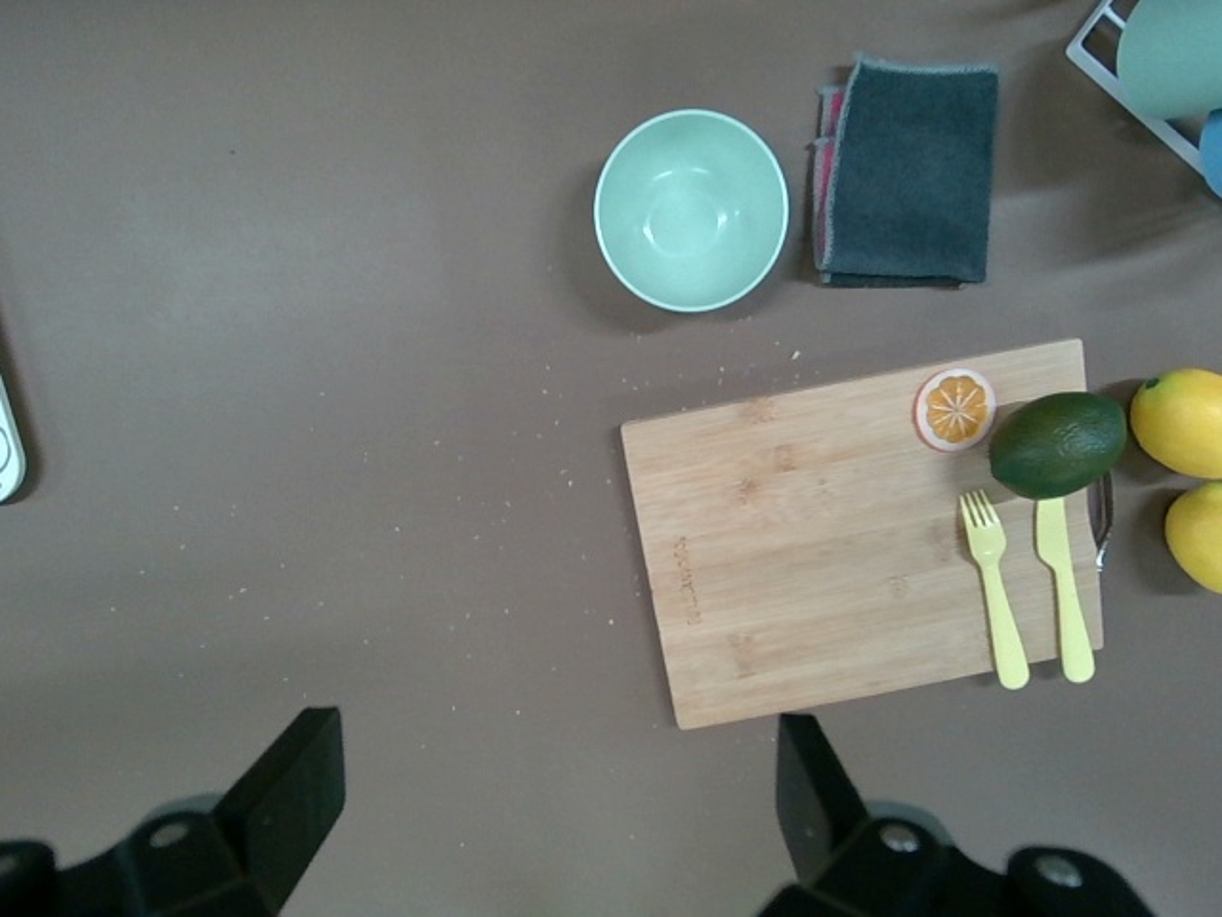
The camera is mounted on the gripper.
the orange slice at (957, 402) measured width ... 57 mm.
